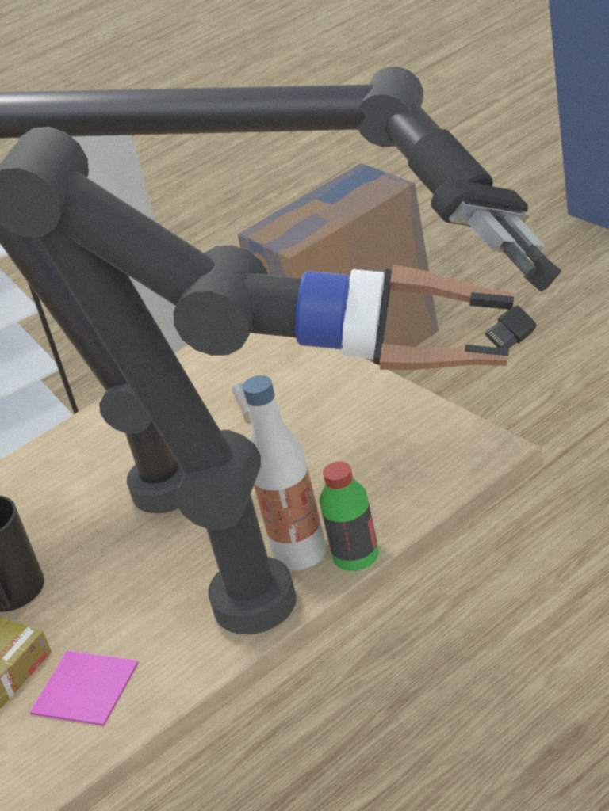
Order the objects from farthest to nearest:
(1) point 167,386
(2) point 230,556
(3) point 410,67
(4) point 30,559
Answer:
(3) point 410,67, (4) point 30,559, (2) point 230,556, (1) point 167,386

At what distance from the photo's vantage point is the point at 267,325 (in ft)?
4.107

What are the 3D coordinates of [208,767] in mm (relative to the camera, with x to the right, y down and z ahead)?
(-161, 613, 2446)

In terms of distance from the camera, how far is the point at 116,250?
1.244 m

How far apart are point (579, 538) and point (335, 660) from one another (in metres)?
0.521

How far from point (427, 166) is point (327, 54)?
11.217 feet

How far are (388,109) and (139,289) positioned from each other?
1.647 metres

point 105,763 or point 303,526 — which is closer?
point 105,763

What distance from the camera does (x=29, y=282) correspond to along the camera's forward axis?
5.060 ft

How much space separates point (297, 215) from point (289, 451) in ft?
5.476

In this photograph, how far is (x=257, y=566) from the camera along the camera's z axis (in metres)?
1.478

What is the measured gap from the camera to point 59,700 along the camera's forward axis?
147.5 centimetres

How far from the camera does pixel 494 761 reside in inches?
92.37

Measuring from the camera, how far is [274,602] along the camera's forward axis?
148.9 centimetres

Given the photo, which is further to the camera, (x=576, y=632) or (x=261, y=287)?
(x=576, y=632)

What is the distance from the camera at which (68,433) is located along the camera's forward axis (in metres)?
1.856

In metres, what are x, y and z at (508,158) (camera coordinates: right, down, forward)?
(0.558, -0.675, 3.957)

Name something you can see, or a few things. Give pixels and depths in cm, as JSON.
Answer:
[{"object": "block", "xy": [543, 274], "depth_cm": 139.5}, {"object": "tile", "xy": [84, 687], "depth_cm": 148.3}]
